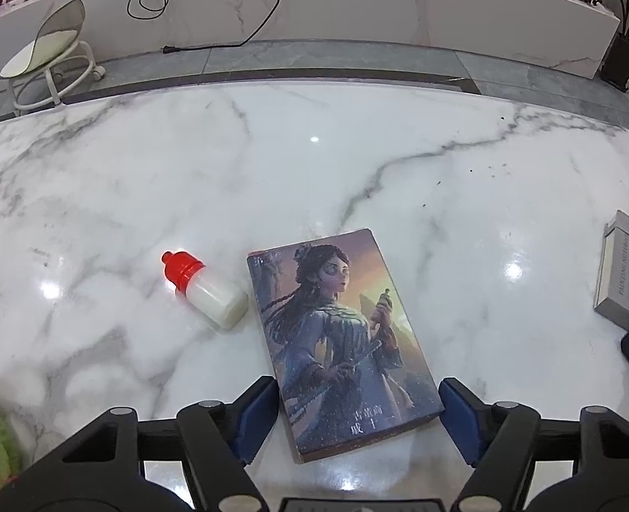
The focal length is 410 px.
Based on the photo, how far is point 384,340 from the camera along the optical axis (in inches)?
5.84

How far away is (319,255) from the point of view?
169 millimetres

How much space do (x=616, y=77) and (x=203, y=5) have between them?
1586mm

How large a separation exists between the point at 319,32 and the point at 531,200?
1161 mm

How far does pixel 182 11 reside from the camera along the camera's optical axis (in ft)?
3.482

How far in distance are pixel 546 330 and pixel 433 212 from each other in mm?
92

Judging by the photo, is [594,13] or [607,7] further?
[607,7]

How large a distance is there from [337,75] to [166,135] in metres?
0.915

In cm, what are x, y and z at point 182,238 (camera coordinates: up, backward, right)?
(1.0, -21.4, -7.2)

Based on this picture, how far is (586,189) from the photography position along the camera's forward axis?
9.87 inches

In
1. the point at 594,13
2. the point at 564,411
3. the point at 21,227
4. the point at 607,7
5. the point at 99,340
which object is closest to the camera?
the point at 564,411

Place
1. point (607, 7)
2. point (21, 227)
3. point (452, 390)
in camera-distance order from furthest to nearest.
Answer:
point (607, 7) > point (21, 227) > point (452, 390)

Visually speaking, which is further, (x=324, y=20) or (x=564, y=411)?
(x=324, y=20)

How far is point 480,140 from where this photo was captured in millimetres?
272

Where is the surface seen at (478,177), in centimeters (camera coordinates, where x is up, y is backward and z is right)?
(5.3, -24.8, 10.5)

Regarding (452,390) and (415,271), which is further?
(415,271)

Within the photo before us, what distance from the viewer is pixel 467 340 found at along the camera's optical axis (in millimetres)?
182

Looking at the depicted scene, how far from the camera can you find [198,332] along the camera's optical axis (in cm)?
18.3

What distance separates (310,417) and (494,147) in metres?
0.231

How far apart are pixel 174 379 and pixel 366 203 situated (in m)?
0.138

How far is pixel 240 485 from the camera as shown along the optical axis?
66mm

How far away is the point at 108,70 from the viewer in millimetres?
1122

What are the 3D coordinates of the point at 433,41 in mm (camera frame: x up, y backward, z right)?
(730, -1197, 376)
